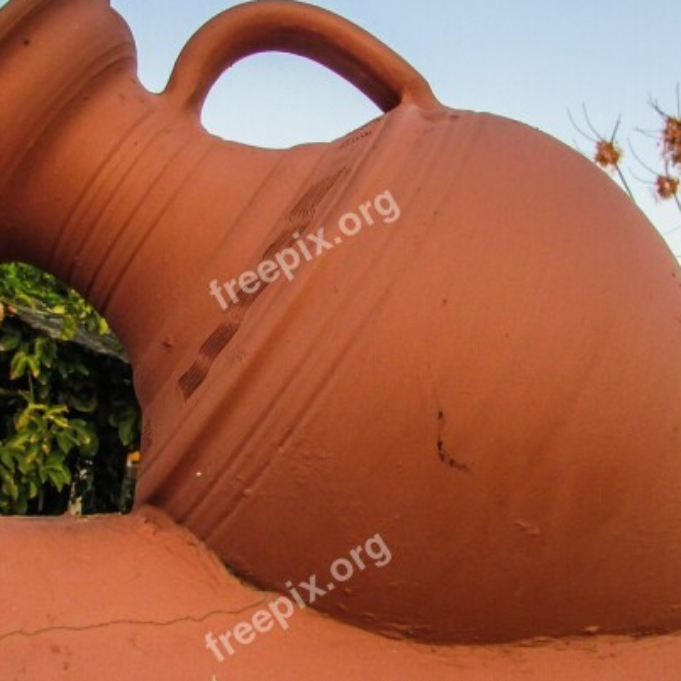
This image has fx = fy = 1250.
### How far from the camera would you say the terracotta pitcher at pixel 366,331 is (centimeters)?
About 52.0 centimeters from the camera.

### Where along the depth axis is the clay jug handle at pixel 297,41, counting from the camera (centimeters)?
The clay jug handle at pixel 297,41 sits about 66.0 centimeters away.

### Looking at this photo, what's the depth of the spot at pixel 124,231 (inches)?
I'd say 23.2 inches.

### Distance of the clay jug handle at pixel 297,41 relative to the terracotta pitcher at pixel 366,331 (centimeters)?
Best guess: 20.7 centimeters.

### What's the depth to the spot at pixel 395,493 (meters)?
Close to 0.520 meters.

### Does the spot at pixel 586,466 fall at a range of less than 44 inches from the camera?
yep

